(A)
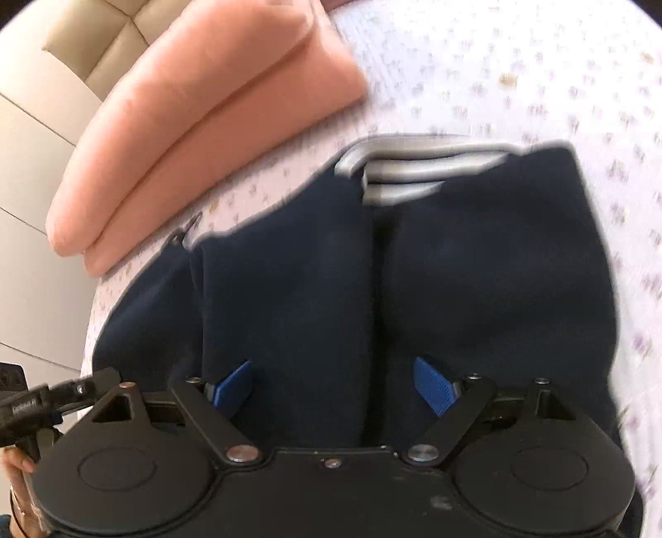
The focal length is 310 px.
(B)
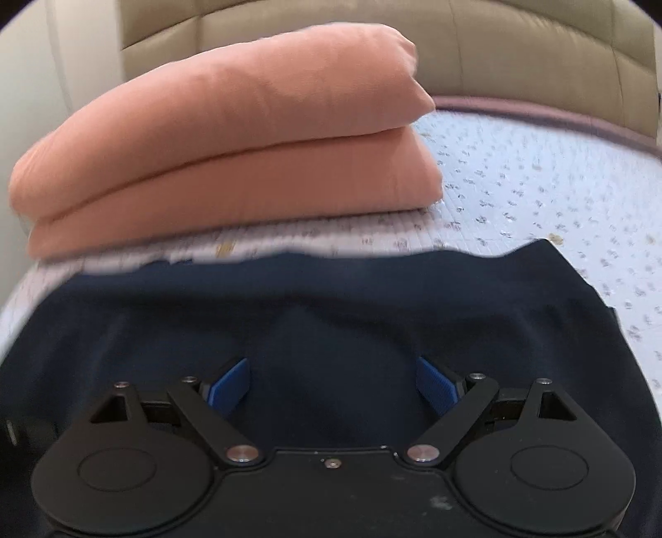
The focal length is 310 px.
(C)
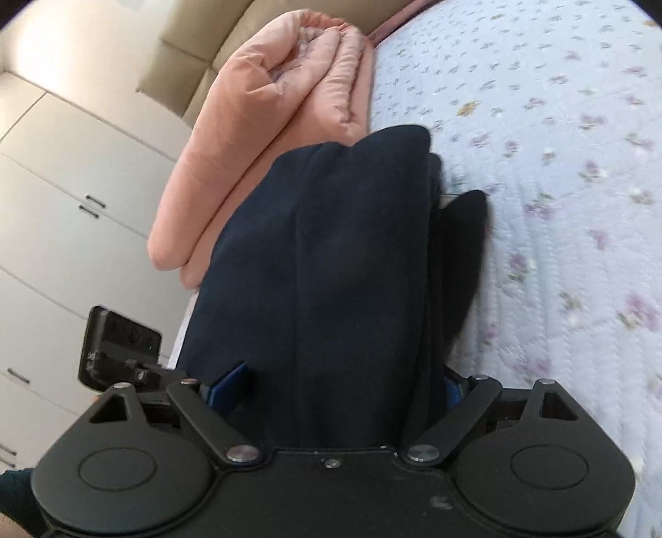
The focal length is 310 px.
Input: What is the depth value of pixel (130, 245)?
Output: 1143 mm
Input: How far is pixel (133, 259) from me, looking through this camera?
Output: 1141 mm
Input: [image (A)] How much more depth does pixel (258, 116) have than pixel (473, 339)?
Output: 149 mm
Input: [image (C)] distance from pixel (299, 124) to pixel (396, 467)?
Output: 413 mm
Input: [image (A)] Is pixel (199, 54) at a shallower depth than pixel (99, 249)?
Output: yes
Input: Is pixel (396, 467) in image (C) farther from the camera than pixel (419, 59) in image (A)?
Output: no
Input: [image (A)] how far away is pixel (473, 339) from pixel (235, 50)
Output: 279 mm
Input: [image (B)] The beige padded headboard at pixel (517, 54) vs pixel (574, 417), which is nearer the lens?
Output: pixel (574, 417)
